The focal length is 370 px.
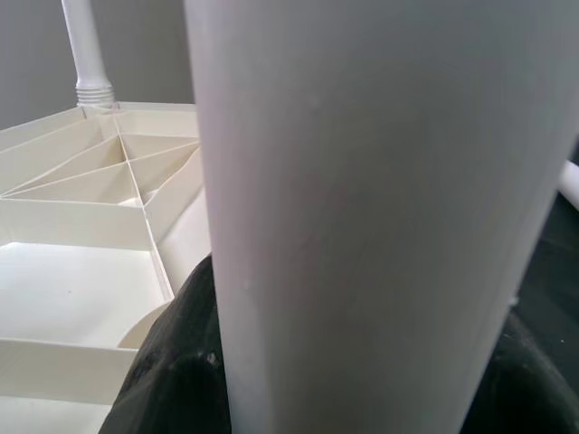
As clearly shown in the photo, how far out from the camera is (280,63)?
0.041 meters

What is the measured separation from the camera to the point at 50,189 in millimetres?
275

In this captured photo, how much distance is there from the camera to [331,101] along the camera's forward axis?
0.042m

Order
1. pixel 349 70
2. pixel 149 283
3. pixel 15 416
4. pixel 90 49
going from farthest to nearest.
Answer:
pixel 90 49 > pixel 149 283 > pixel 15 416 > pixel 349 70

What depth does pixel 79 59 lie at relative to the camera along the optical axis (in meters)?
0.442

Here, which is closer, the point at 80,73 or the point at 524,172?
the point at 524,172

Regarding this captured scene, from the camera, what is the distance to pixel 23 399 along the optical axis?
0.565 feet

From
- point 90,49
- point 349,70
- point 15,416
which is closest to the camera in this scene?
point 349,70

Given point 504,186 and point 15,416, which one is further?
point 15,416

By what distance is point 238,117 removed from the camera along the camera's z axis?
4.7 centimetres

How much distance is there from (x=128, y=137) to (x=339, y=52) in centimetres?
37.9

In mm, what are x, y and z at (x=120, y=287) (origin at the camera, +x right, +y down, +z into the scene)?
(-107, 48, 234)

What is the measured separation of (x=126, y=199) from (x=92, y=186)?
0.095 ft

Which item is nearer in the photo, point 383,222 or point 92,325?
point 383,222

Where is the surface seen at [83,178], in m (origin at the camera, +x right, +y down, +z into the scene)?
(-0.161, -0.026, 0.289)

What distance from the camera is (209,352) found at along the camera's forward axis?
2.30 inches

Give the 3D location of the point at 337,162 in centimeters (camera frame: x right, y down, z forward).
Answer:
(0.6, -0.6, 4.5)

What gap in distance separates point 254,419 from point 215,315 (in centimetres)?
1.8

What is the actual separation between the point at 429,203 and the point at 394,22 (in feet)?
0.071

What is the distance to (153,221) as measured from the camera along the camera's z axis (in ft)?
0.867

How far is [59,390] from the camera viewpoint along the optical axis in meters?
0.168

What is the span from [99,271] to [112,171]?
0.095m

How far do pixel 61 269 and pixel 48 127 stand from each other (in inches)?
8.50
